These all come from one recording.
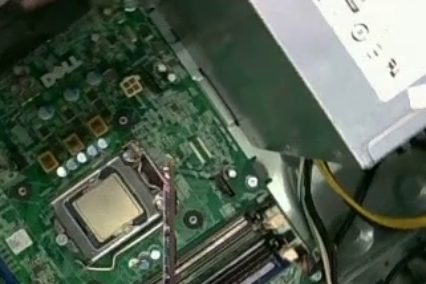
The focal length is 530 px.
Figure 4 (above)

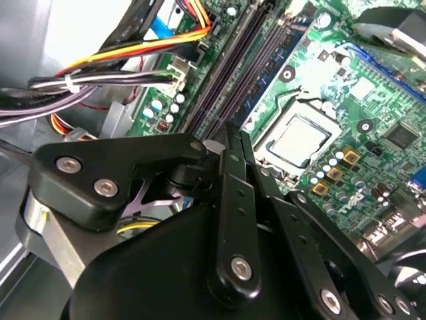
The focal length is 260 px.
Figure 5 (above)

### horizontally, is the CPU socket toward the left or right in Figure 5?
right

